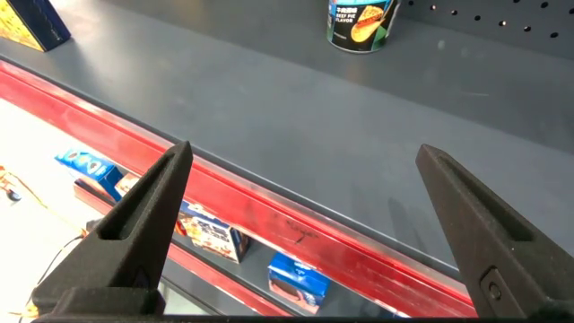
1. Where along the depth axis is the spot at (539,194), counting from the camera? Use a full sentence.
Relative to the camera, the spot at (539,194) sits at a depth of 21.9cm.
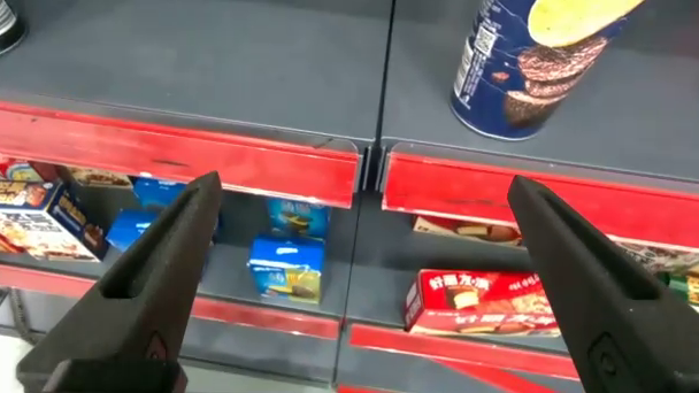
2. Where along the depth axis is the dark blue crisp can at (527,70), counting from the camera? Use a full sentence.
Relative to the camera, the dark blue crisp can at (527,70) sits at a depth of 20.0cm.
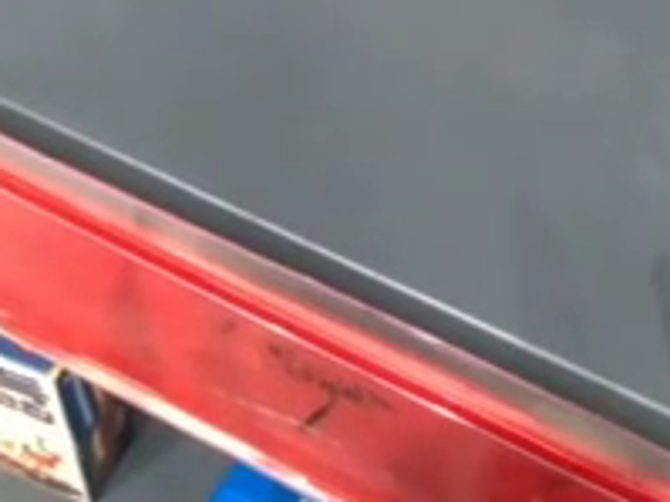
3. Where along the depth axis is the spot at (308,399), counting from the camera? Use a full sentence.
Relative to the camera, the spot at (308,399) sits at a depth of 22.4cm.
